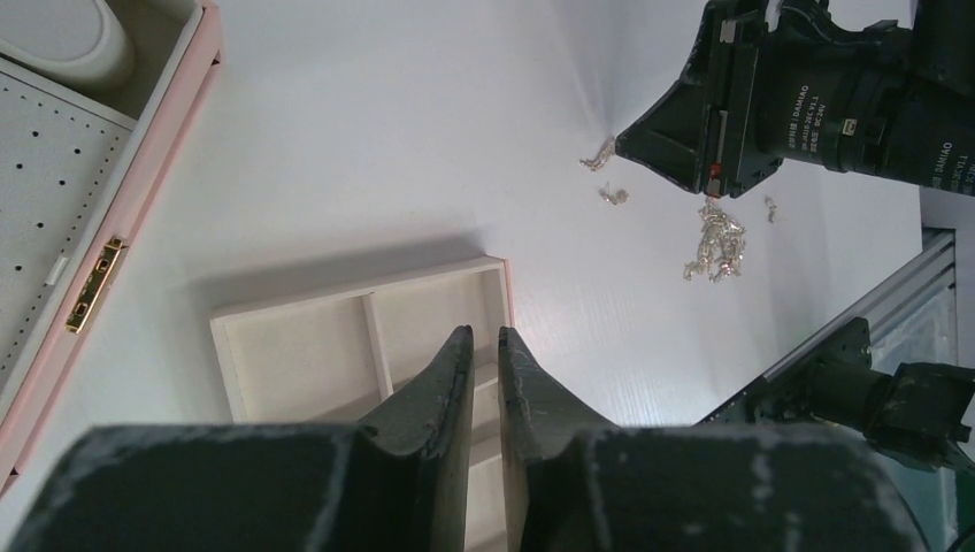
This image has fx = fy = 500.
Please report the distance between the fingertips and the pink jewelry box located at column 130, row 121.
Approximately 0.151 meters
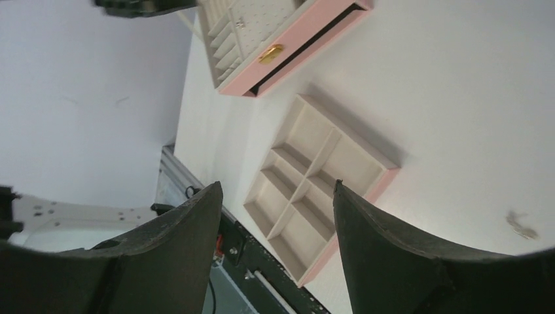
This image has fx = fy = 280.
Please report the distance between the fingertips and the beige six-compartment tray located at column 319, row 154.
Approximately 0.222 meters
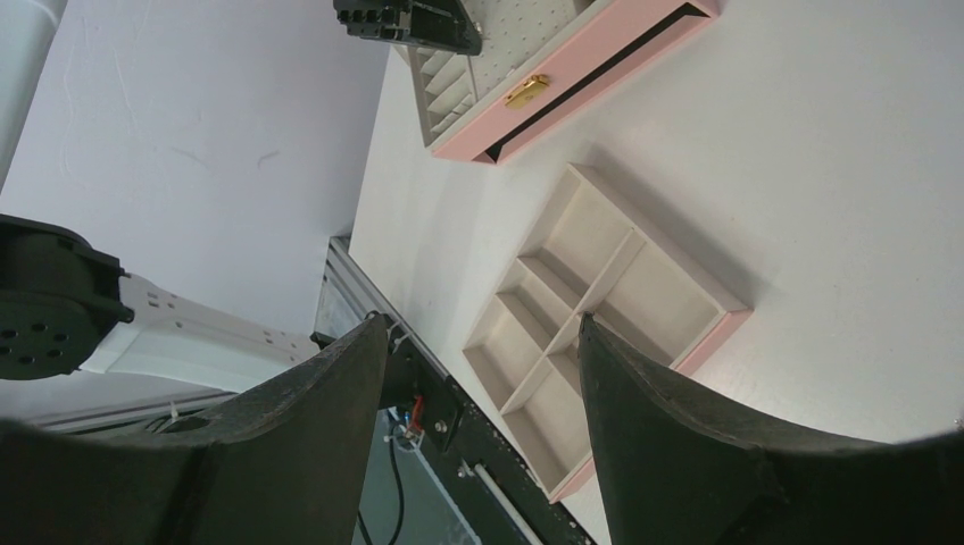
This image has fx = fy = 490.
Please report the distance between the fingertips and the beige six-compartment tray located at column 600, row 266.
Approximately 0.251 meters
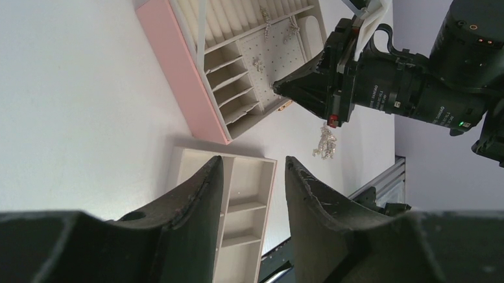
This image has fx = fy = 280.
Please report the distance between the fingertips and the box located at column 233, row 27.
Approximately 0.226 meters
